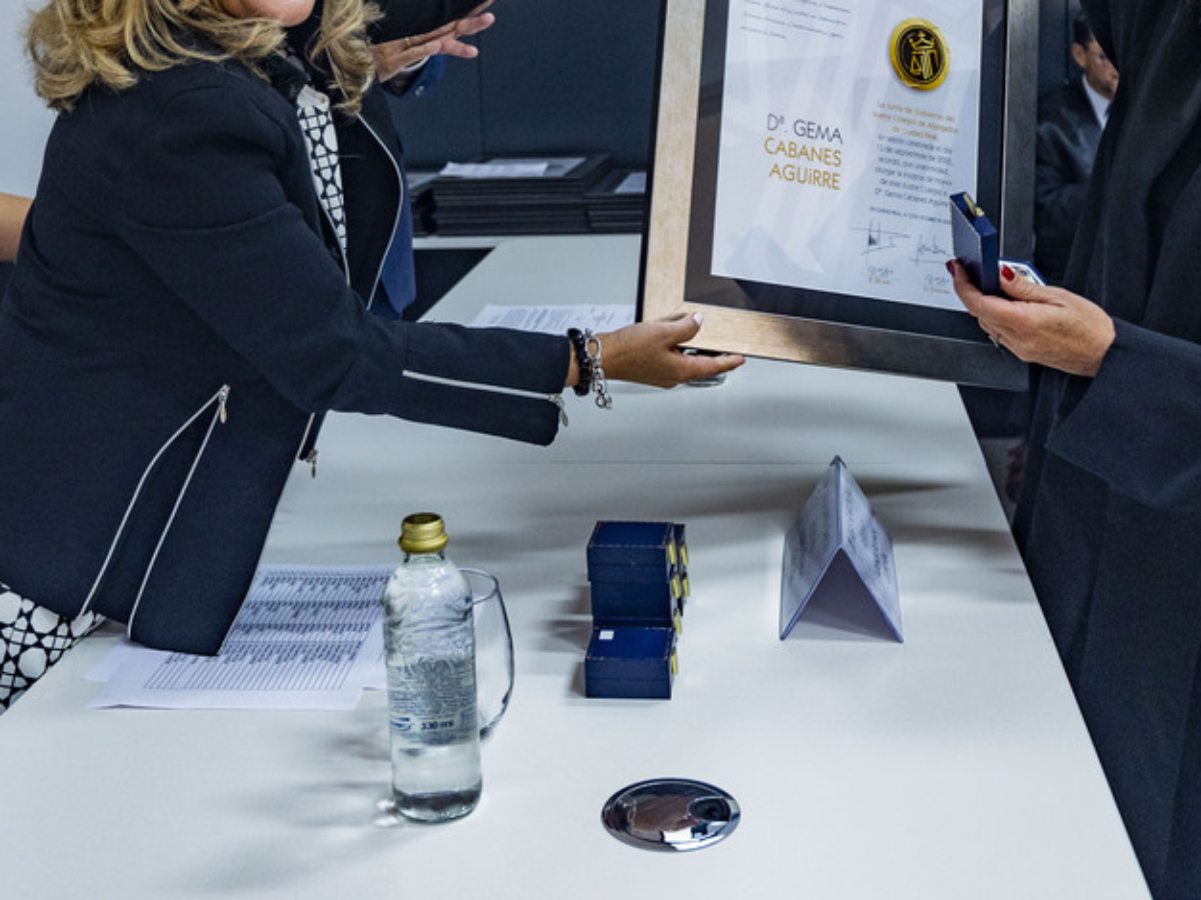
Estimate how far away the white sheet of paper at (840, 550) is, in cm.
148.8
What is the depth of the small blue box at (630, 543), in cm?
143.6
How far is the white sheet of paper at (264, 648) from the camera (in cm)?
141.7
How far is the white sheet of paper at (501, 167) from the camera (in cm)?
429.7
